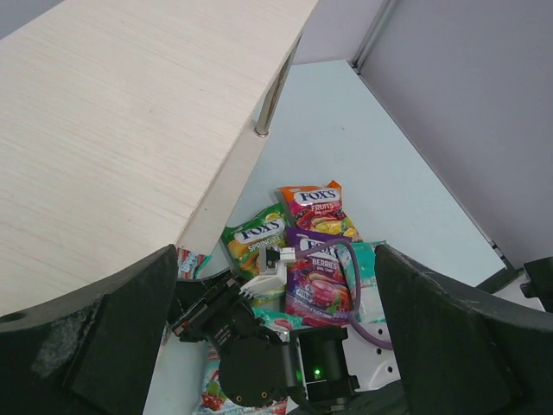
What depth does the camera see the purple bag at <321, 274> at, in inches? 23in.
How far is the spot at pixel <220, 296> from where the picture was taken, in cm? 39cm.
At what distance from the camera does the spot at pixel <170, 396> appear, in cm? 46cm.
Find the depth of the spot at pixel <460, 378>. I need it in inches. 3in.
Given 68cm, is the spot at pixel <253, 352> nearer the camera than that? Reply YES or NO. YES.
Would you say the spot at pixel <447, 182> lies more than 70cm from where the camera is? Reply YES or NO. YES.
